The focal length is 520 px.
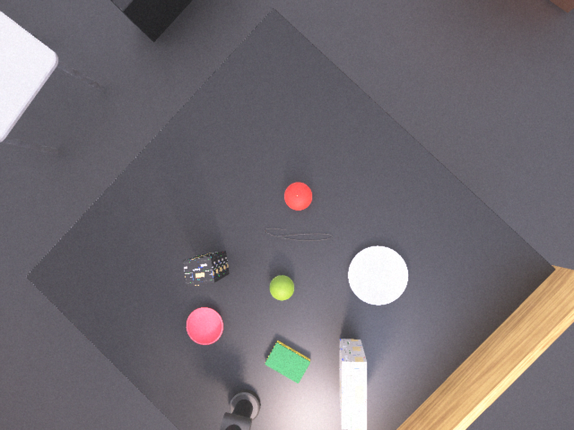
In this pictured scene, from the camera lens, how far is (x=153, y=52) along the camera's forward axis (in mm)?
2476

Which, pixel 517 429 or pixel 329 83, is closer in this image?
pixel 329 83

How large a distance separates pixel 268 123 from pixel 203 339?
648 mm

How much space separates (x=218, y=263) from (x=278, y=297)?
0.194 m

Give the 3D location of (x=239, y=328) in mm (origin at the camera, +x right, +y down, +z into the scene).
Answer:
(-138, 327, 1492)

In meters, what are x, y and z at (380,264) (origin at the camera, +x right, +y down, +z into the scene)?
(0.264, 0.140, 1.458)

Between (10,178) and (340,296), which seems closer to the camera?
(340,296)

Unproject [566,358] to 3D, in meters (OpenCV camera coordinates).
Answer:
(1.259, 0.649, 2.335)

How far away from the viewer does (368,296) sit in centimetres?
145.1

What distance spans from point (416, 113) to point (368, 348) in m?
1.301

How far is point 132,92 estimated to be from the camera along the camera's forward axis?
248.4cm

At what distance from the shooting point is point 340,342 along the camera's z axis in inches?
56.22

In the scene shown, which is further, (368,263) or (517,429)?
(517,429)

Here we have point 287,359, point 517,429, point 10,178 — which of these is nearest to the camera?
point 287,359

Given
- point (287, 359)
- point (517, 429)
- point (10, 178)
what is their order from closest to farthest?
point (287, 359)
point (517, 429)
point (10, 178)

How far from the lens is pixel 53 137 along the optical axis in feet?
8.244

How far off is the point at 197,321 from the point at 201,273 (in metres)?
0.259

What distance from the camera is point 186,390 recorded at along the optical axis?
4.933 ft

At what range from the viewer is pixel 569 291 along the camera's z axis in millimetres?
1269

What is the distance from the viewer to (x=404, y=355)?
1.457 m

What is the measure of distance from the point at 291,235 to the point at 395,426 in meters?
0.615

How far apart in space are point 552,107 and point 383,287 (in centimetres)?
145.1

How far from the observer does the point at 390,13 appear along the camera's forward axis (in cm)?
239.3
